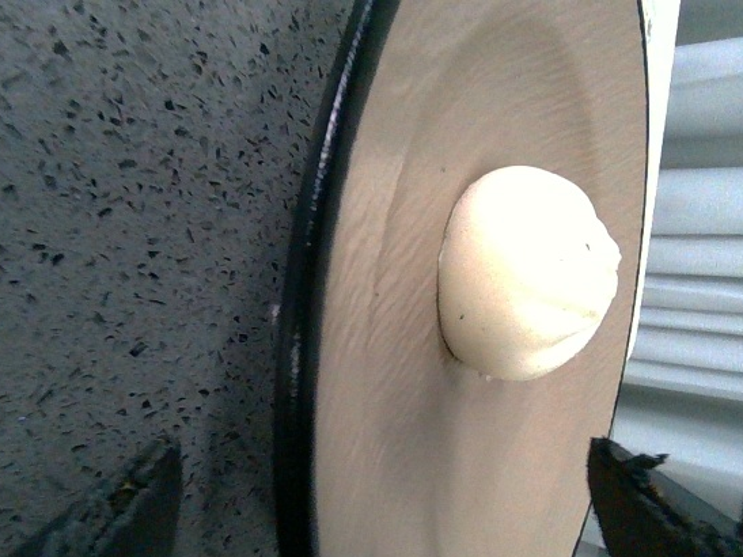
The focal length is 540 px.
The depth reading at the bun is 125 mm.
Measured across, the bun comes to 45 mm.
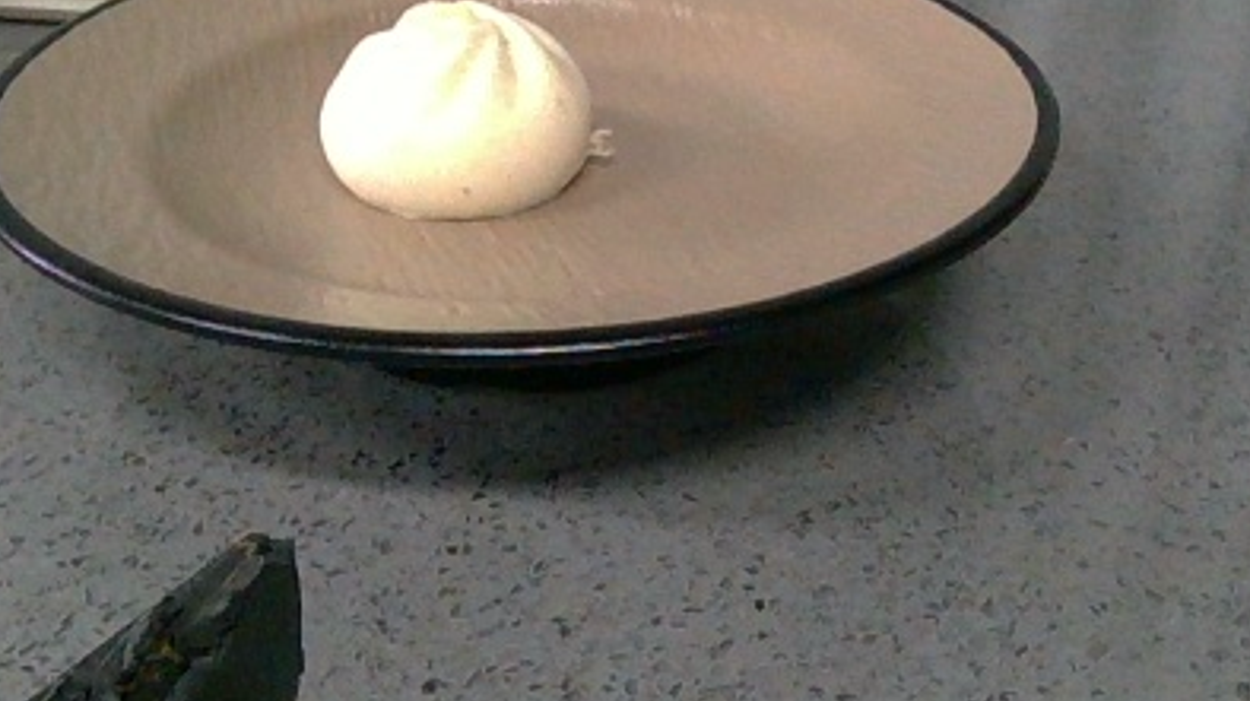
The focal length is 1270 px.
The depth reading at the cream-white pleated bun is 251 mm.
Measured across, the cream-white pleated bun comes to 56 mm.
